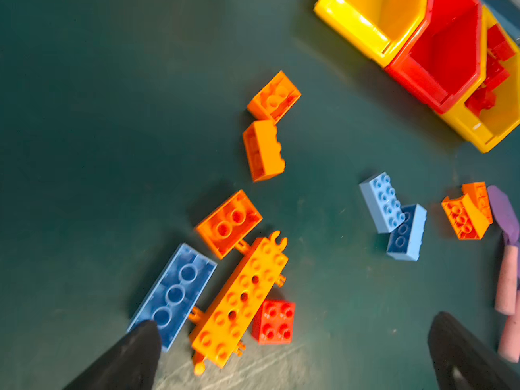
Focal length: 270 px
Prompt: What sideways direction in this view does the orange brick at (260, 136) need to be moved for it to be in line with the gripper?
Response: right

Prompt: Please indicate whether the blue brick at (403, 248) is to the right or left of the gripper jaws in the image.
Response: right

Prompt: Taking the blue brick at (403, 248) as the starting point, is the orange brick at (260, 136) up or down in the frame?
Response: up

